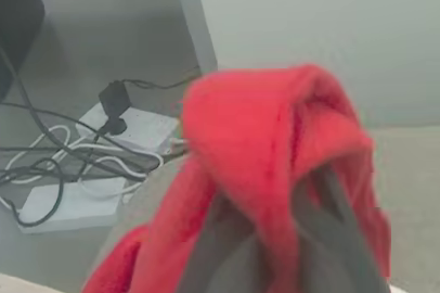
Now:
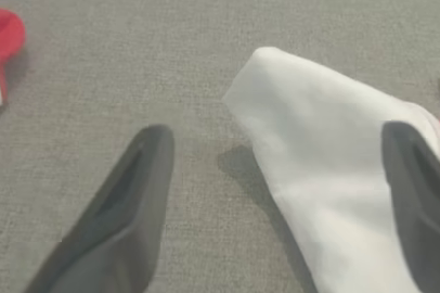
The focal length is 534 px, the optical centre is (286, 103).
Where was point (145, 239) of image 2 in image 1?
moved
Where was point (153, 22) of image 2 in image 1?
out of view
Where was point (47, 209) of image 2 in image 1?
out of view
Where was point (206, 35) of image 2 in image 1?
out of view
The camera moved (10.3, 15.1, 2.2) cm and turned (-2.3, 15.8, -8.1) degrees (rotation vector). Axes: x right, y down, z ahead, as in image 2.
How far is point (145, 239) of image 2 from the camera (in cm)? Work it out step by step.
Match in image 1: it moved, so can't triangulate
Depth: about 8.3 cm
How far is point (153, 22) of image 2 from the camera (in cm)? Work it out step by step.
Match in image 1: out of view, so can't triangulate
Depth: about 32.7 cm
